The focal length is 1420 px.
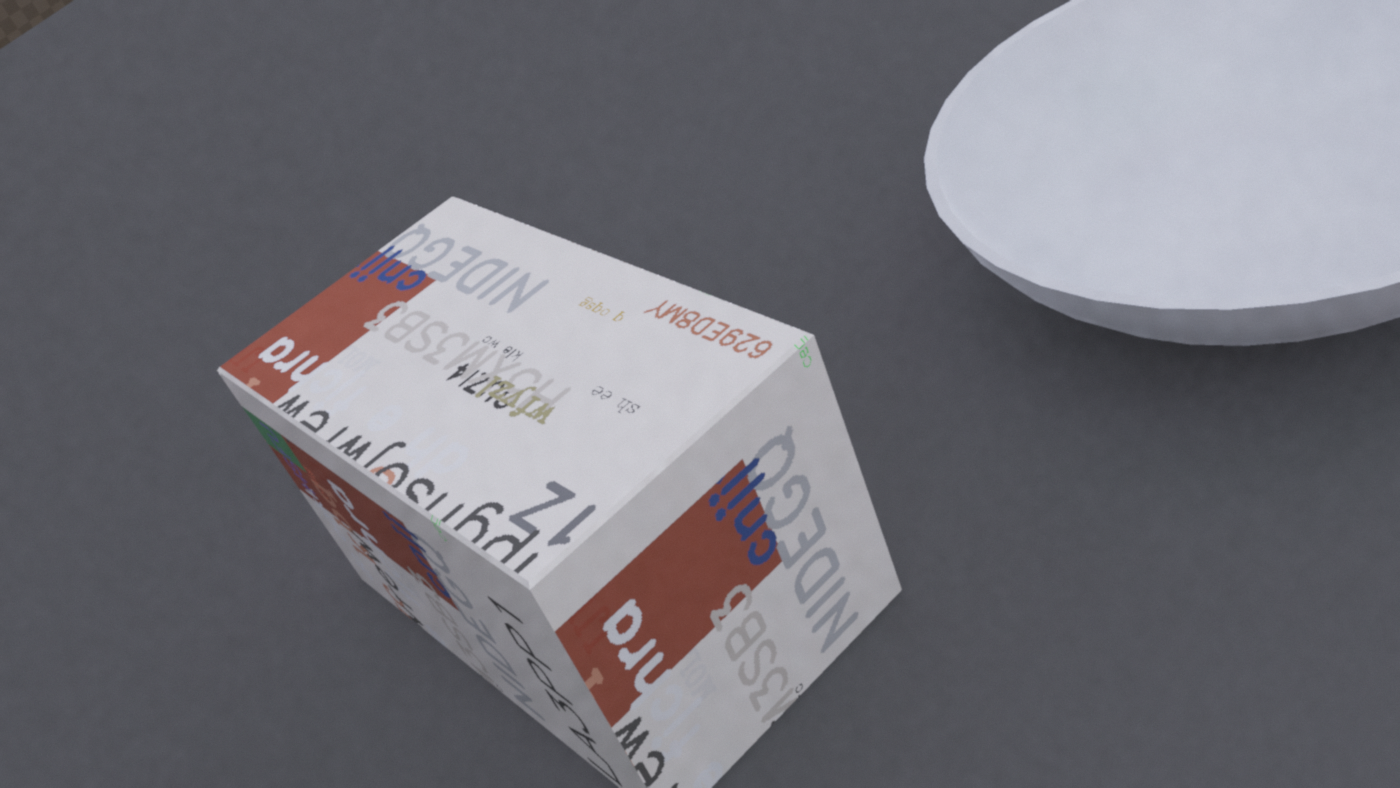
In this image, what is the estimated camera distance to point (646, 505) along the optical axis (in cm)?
24.3

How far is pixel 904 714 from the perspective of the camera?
0.278 metres

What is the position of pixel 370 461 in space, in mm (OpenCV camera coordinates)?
(-63, 13, 271)

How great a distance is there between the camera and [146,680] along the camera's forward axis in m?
0.359

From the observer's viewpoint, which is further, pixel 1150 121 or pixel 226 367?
pixel 1150 121

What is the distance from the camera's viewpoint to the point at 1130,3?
39.0 cm

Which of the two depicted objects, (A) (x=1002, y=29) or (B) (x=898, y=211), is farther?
(A) (x=1002, y=29)

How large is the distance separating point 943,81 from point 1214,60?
0.093 m

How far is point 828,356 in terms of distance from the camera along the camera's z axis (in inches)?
14.54

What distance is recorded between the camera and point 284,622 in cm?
35.8

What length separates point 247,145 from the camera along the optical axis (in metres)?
0.601

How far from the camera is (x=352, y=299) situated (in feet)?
1.050

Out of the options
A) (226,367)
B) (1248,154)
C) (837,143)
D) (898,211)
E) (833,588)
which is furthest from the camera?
(837,143)

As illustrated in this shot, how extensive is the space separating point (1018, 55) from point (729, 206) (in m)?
0.101

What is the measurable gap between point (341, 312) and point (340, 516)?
0.046 m

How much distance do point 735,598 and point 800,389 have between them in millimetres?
41

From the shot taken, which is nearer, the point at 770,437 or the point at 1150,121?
the point at 770,437

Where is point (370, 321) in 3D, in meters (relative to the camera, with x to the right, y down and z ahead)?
(-0.072, -0.016, 0.310)

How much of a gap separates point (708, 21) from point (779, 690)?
0.334 m

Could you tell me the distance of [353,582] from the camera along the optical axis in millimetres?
362

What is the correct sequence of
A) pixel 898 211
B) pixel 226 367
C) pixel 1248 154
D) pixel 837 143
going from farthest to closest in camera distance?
1. pixel 837 143
2. pixel 898 211
3. pixel 1248 154
4. pixel 226 367

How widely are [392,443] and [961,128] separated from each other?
178 millimetres

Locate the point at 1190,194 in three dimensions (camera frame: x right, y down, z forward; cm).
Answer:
(12.7, -5.1, 36.5)
